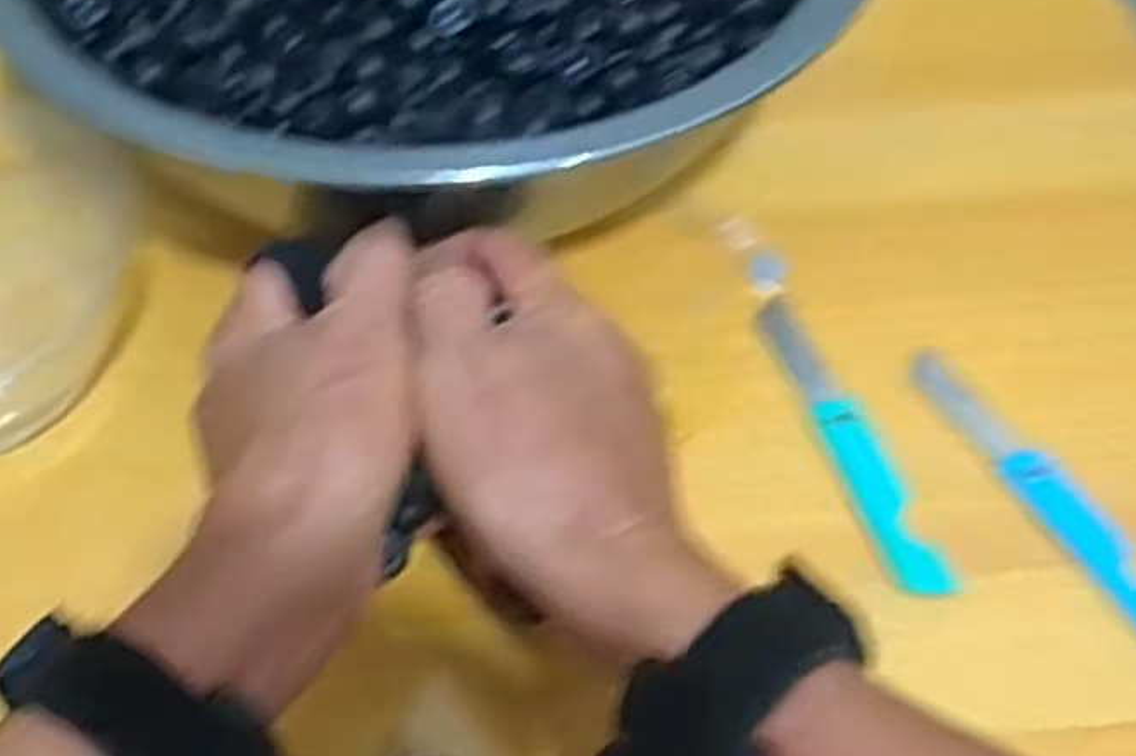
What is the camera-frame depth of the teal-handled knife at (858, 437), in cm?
38.3
